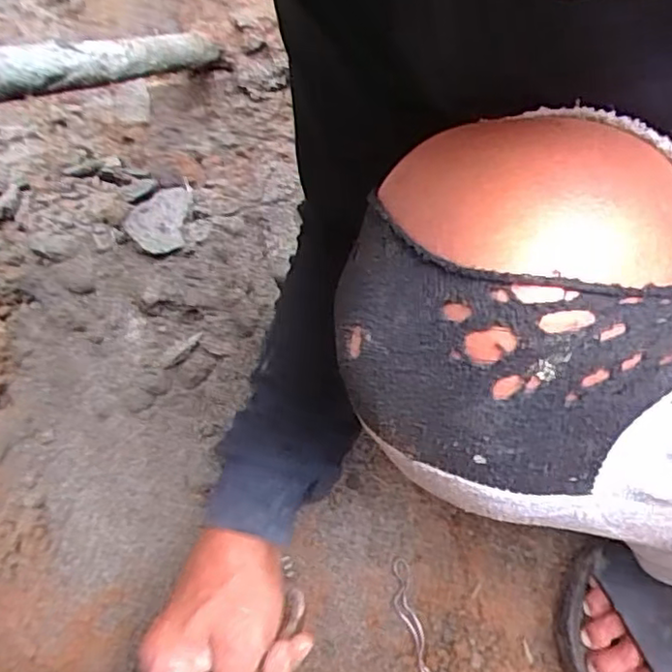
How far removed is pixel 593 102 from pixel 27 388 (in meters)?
0.499

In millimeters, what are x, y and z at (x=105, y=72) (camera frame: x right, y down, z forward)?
(-147, -168, 417)

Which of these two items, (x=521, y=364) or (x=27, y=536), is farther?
(x=27, y=536)

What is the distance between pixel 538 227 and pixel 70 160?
1.795 ft

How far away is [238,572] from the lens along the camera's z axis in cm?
36.8

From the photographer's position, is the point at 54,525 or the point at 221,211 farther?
the point at 221,211

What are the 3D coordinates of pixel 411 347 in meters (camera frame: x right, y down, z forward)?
(0.020, 0.003, 0.176)

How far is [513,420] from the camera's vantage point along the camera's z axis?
0.171 meters

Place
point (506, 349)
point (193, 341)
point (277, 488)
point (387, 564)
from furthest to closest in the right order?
point (193, 341) → point (387, 564) → point (277, 488) → point (506, 349)

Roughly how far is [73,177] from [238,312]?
7.97 inches

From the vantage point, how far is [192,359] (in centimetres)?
54.8

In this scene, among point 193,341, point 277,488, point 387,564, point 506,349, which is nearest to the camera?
point 506,349

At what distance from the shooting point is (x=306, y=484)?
41.1 cm

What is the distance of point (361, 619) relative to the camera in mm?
488

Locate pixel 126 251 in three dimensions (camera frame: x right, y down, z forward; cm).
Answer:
(-18.0, -7.3, 56.3)

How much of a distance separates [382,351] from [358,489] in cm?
35.5

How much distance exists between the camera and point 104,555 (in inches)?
20.08

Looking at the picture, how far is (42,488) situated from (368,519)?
0.257 meters

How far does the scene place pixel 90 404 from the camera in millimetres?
542

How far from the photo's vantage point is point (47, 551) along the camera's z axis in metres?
0.501

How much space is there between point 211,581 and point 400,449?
0.215m

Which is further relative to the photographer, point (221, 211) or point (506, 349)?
point (221, 211)

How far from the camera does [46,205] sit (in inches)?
22.72
